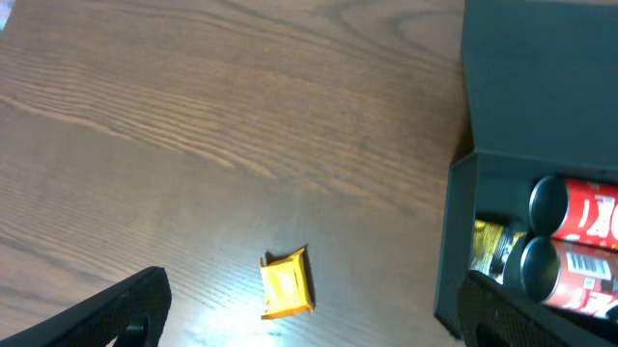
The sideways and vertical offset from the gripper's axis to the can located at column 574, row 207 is 25.5 centimeters to the right and 9.0 centimeters down.
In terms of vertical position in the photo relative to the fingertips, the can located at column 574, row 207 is further up.
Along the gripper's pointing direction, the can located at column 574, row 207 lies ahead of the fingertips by 18.6 centimeters.
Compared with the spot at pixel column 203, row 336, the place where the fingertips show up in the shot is higher.
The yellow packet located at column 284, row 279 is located 28.6 centimeters from the end effector's fingertips.
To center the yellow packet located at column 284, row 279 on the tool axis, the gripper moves 3.1 centimeters to the left and 19.9 centimeters down.
